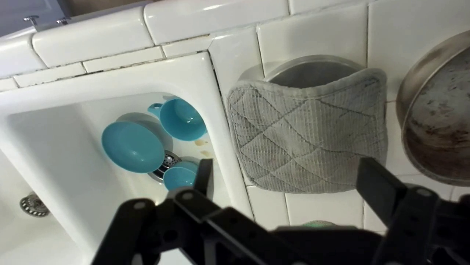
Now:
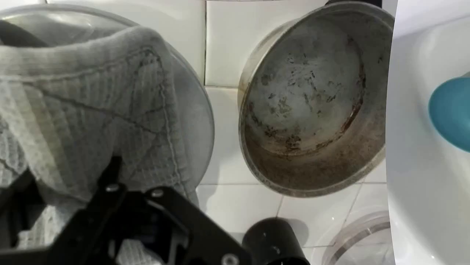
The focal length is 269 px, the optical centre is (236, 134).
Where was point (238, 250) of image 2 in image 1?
on the gripper
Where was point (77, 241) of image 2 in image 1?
on the gripper
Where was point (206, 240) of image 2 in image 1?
on the gripper
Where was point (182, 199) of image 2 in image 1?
on the gripper
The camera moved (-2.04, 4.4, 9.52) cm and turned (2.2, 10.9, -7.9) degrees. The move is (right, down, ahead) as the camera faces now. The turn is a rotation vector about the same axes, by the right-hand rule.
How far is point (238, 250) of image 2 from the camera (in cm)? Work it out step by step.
Same point in image 1: it moves with the camera, so can't triangulate
Depth ≈ 8.8 cm
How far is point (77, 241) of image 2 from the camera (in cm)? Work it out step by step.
Same point in image 1: it moves with the camera, so can't triangulate
Depth ≈ 7.9 cm
